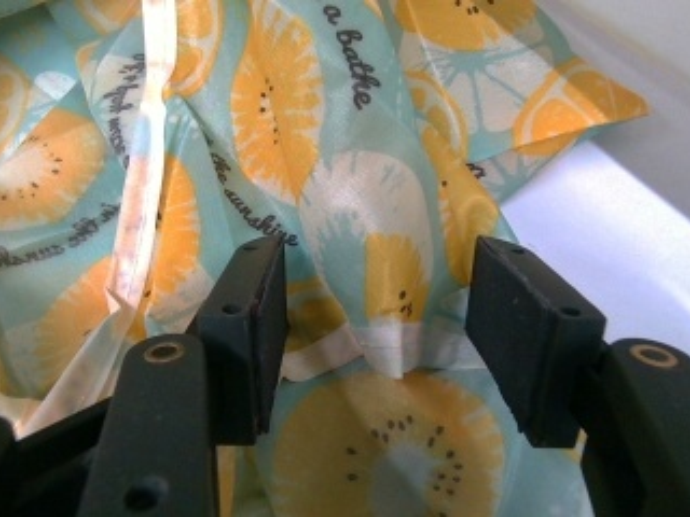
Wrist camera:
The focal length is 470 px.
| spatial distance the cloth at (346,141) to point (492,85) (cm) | 4.8 |
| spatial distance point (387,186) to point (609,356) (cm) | 4.6 |
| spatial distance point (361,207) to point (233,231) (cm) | 2.9 |
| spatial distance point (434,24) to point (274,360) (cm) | 9.2 |
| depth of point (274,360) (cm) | 7.8 |
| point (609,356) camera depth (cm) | 6.3 |
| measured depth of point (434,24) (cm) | 11.8 |
